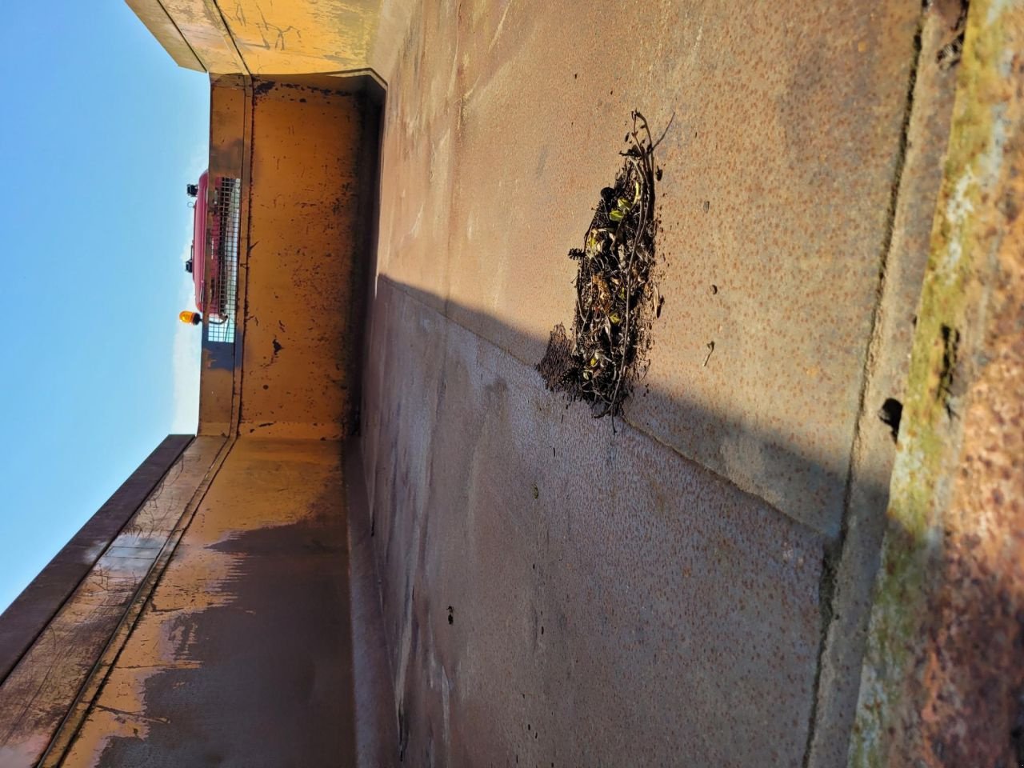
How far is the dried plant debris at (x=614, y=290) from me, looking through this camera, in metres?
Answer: around 2.072 m
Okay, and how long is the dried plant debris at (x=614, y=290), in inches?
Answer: around 26.5 in
